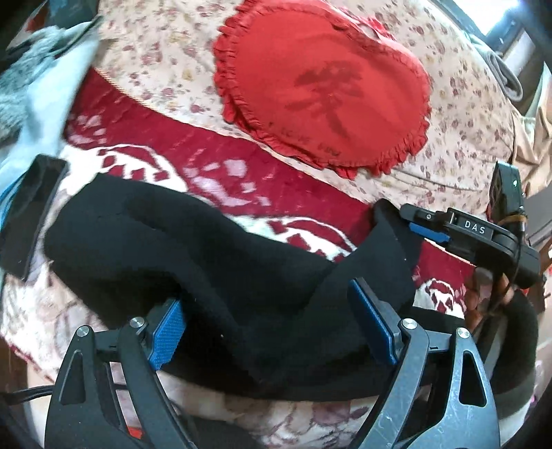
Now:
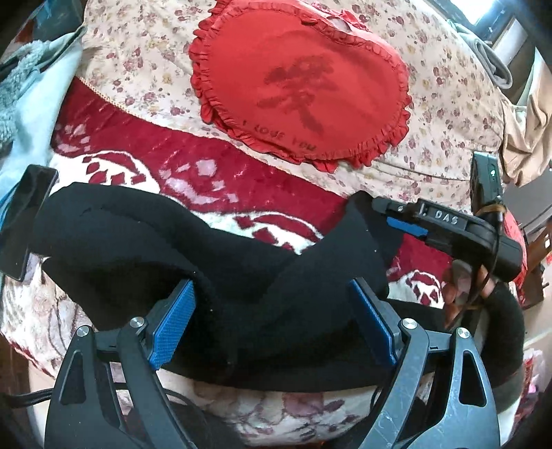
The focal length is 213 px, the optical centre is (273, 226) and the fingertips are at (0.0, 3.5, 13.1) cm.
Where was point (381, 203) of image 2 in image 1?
[409, 211]
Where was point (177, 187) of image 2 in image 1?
[207, 187]
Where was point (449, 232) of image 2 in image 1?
[475, 241]
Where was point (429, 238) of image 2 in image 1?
[451, 245]
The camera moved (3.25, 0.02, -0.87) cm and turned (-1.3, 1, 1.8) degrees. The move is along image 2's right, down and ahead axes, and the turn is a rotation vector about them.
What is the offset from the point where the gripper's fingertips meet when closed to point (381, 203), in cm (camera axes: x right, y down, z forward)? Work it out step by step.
Match in image 1: (409, 211)
Lens distortion: too large to triangulate
Depth by eye ≈ 20.8 cm
Right of the camera ≈ 11.7 cm
Down from the camera ≈ -2.5 cm
Offset = (right, down, depth) - fingertips = (11.7, -2.5, 20.8) - (0.0, 3.5, 13.1) = (11.7, -6.0, 7.7) cm
Between the fingers? no
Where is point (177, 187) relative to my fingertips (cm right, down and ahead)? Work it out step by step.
Match in image 1: (207, 187)
Lens distortion: too large to triangulate
Depth by eye ≈ 21.6 cm
Right of the camera ≈ -10.5 cm
Down from the camera ≈ -4.3 cm
Offset = (right, down, depth) - fingertips = (-10.5, -4.3, 21.6) - (0.0, 3.5, 13.1) = (-10.5, -7.8, 8.5) cm
Between the fingers? no
